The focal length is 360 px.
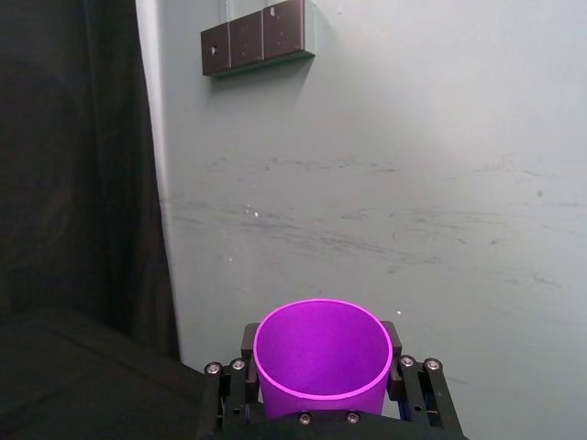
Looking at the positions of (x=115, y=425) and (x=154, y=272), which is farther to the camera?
(x=154, y=272)

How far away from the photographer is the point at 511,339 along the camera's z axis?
0.51 metres

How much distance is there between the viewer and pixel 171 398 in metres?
0.45

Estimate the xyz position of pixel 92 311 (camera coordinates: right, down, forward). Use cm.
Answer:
(-45.6, 20.6, 81.4)

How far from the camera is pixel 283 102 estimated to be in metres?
0.69

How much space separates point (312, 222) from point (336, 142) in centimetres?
15.5

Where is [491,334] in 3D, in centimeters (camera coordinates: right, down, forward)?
(28.8, 16.5, 52.1)

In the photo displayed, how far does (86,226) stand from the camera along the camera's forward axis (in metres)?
0.79

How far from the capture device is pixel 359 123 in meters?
0.60

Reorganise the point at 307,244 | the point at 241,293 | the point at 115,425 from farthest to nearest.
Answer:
1. the point at 241,293
2. the point at 307,244
3. the point at 115,425

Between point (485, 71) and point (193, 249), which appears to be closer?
point (485, 71)

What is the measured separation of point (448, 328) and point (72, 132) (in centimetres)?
80.7

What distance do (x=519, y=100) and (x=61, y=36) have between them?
820 mm

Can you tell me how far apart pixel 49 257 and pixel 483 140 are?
0.83m

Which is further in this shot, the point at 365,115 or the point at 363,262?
the point at 363,262

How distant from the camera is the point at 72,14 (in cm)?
72.1

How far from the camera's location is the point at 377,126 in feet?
1.91

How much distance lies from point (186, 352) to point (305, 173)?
0.65 metres

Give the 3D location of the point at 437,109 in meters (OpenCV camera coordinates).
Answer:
(0.211, -0.162, 0.524)

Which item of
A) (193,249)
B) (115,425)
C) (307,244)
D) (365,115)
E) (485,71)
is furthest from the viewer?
(193,249)

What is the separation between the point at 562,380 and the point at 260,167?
1.966 ft

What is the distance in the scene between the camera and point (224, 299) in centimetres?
87.8

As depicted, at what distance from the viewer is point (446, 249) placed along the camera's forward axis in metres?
0.54
